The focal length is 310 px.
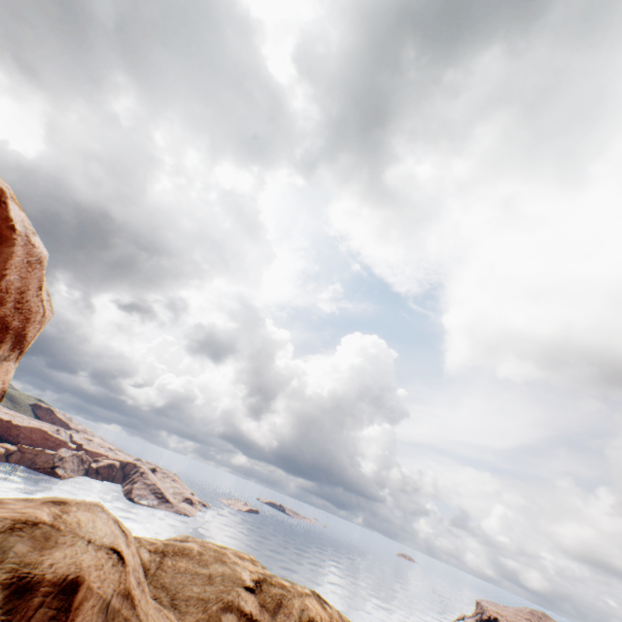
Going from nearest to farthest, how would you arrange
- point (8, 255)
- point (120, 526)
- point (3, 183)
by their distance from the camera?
point (8, 255)
point (3, 183)
point (120, 526)

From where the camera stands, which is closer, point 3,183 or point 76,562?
point 76,562

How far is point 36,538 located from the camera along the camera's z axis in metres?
3.61

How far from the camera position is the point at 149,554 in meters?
6.33

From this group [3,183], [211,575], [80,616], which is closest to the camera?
[80,616]

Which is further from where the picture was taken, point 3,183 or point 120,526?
point 120,526

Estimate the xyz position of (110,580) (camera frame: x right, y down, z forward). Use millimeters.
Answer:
(-2386, 3206, 3697)

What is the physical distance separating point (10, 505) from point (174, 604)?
3216mm

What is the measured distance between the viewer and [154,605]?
4418mm

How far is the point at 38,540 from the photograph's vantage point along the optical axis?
3.60m

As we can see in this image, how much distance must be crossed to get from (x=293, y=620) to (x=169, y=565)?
2670 millimetres

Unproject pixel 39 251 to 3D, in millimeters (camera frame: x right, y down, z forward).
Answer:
(-3828, -842, 4383)

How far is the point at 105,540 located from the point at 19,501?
4.20 ft

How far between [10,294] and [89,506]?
337 cm

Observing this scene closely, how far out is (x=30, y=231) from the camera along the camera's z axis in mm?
4328

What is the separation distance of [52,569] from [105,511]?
1755 millimetres

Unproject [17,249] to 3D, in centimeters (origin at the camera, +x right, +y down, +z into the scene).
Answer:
(-366, -77, 388)

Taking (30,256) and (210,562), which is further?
(210,562)

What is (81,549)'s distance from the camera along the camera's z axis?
3.79m

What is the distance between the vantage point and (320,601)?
6383 mm

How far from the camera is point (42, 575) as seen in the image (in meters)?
3.18

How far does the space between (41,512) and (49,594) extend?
1395 mm

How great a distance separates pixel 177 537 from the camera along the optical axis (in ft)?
27.2
